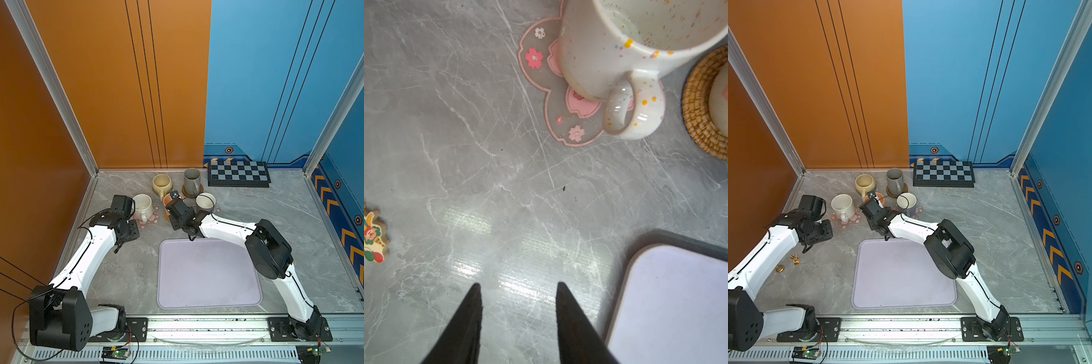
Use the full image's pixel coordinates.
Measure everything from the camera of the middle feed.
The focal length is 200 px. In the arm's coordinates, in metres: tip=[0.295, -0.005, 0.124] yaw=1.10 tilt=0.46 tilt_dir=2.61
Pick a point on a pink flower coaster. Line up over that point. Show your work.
Pink flower coaster: pixel (537, 63)
Going straight down, the gripper lands at: (517, 230)
Gap right in the picture ≈ 0.021 m
Gap up in the picture ≈ 0.155 m
Picture right, in the arm's axes = (cos(yaw), sin(yaw)) = (cos(1.10), sin(1.10)) = (0.454, 0.891)
Picture up, in the arm's axes = (-sin(yaw), cos(yaw)) = (-0.891, 0.454)
Move = gap right × picture right + gap up × picture up = 0.021 × (0.454, 0.891) + 0.155 × (-0.891, 0.454) = (-0.129, 0.089) m
Goal = tip + move = (0.295, -0.005) + (-0.129, 0.089) = (0.166, 0.084) m
Length of the move = √((-0.129)² + 0.089²) = 0.157 m
Lined up already (within 0.02 m)? 0.157 ≥ 0.02, so no
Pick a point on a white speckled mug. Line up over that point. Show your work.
White speckled mug: pixel (628, 47)
Going straight down, the gripper lands at: (517, 230)
Gap right in the picture ≈ 0.058 m
Gap up in the picture ≈ 0.115 m
Picture right, in the arm's axes = (cos(yaw), sin(yaw)) = (cos(1.10), sin(1.10)) = (0.454, 0.891)
Picture up, in the arm's axes = (-sin(yaw), cos(yaw)) = (-0.891, 0.454)
Move = gap right × picture right + gap up × picture up = 0.058 × (0.454, 0.891) + 0.115 × (-0.891, 0.454) = (-0.076, 0.104) m
Goal = tip + move = (0.295, -0.005) + (-0.076, 0.104) = (0.219, 0.099) m
Length of the move = √((-0.076)² + 0.104²) = 0.129 m
Lined up already (within 0.02 m)? 0.129 ≥ 0.02, so no
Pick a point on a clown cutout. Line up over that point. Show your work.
Clown cutout: pixel (367, 233)
Going straight down, the gripper lands at: (517, 230)
Gap right in the picture ≈ -0.145 m
Gap up in the picture ≈ 0.000 m
Picture right, in the arm's axes = (cos(yaw), sin(yaw)) = (cos(1.10), sin(1.10)) = (0.454, 0.891)
Picture up, in the arm's axes = (-sin(yaw), cos(yaw)) = (-0.891, 0.454)
Move = gap right × picture right + gap up × picture up = -0.145 × (0.454, 0.891) + 0.000 × (-0.891, 0.454) = (-0.066, -0.129) m
Goal = tip + move = (0.295, -0.005) + (-0.066, -0.129) = (0.229, -0.134) m
Length of the move = √((-0.066)² + (-0.129)²) = 0.145 m
Lined up already (within 0.02 m)? 0.145 ≥ 0.02, so no
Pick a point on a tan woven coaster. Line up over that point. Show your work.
Tan woven coaster: pixel (698, 126)
Going straight down, the gripper lands at: (517, 230)
Gap right in the picture ≈ 0.180 m
Gap up in the picture ≈ 0.097 m
Picture right, in the arm's axes = (cos(yaw), sin(yaw)) = (cos(1.10), sin(1.10)) = (0.454, 0.891)
Picture up, in the arm's axes = (-sin(yaw), cos(yaw)) = (-0.891, 0.454)
Move = gap right × picture right + gap up × picture up = 0.180 × (0.454, 0.891) + 0.097 × (-0.891, 0.454) = (-0.005, 0.204) m
Goal = tip + move = (0.295, -0.005) + (-0.005, 0.204) = (0.290, 0.199) m
Length of the move = √((-0.005)² + 0.204²) = 0.204 m
Lined up already (within 0.02 m)? 0.204 ≥ 0.02, so no
